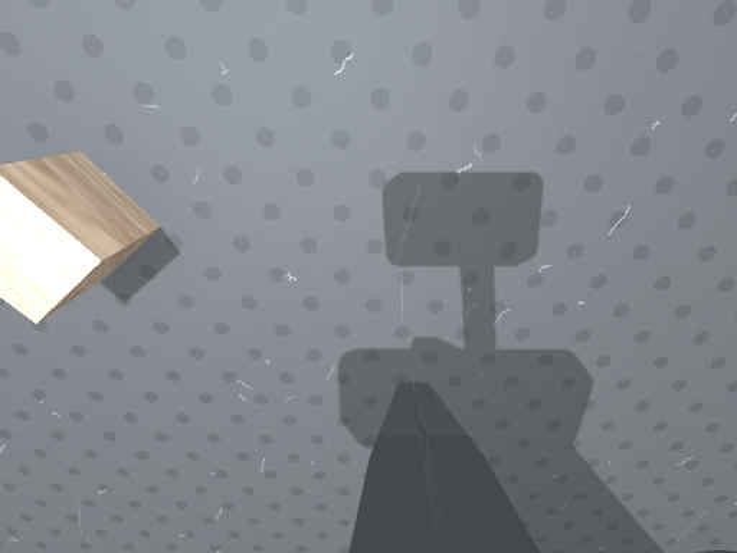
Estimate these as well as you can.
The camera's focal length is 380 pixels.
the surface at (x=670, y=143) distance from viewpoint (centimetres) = 15.6
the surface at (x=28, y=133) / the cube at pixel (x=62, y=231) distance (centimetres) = 6.2
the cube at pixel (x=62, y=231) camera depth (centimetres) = 12.8
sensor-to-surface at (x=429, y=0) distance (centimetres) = 13.5
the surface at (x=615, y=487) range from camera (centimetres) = 24.4
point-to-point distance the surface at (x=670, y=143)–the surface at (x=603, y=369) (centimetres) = 11.6
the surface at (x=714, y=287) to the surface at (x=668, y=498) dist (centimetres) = 15.9
